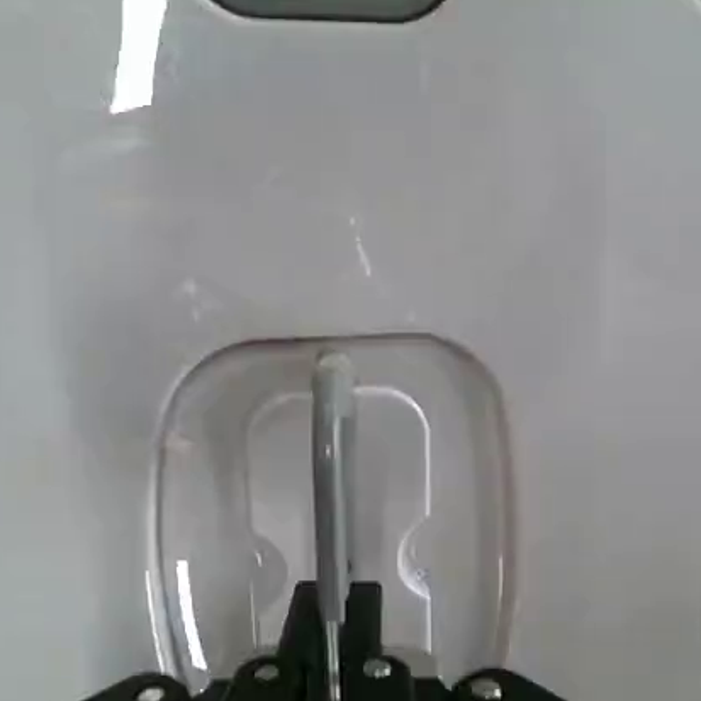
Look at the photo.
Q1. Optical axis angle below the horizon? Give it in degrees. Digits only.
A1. 78

